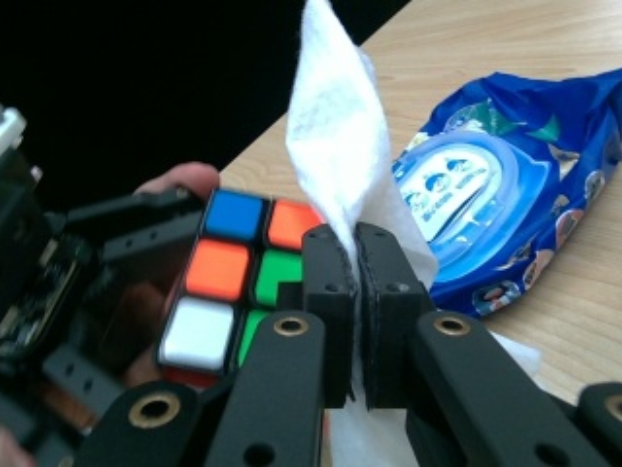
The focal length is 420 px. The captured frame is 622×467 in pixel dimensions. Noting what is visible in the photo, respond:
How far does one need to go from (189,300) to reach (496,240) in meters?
0.156

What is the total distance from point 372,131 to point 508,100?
20.9 cm

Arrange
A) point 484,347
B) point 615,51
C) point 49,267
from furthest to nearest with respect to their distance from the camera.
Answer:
point 615,51
point 49,267
point 484,347

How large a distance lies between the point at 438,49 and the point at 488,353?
43.1 centimetres

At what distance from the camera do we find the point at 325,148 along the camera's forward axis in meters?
0.115

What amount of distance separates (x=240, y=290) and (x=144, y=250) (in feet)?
0.180

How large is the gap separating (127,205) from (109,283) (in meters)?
0.033

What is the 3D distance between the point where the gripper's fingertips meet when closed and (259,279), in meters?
0.031

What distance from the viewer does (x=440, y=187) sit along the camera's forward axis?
238 millimetres

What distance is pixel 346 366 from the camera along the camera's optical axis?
8.1 cm

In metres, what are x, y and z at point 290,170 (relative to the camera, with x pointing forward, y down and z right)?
(0.411, -0.061, -0.020)

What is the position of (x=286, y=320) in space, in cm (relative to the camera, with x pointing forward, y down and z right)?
(7.1, 1.5, -0.4)

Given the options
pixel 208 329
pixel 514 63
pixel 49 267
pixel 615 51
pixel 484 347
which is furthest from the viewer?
pixel 514 63

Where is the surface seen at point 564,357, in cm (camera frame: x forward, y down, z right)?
(17.4, 5.1, 10.5)

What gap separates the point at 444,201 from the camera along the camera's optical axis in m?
0.232

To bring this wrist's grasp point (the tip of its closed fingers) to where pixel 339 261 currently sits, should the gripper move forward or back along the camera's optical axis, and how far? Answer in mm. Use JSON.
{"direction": "back", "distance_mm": 23}

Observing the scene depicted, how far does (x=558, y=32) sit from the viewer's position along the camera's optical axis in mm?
340

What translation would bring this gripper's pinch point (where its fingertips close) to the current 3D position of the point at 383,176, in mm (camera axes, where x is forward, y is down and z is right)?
(0, -22, 11)

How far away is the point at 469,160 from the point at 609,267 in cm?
8.9

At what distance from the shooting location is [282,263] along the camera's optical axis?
12.6cm

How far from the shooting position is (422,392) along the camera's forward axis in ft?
0.233

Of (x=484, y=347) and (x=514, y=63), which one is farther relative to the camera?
(x=514, y=63)

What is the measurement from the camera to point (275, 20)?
109.8cm

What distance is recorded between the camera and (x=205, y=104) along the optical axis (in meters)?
1.013

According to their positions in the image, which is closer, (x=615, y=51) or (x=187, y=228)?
(x=187, y=228)

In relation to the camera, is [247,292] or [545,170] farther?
[545,170]

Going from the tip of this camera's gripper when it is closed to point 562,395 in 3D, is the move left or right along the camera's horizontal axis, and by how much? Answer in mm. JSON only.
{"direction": "right", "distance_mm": 90}
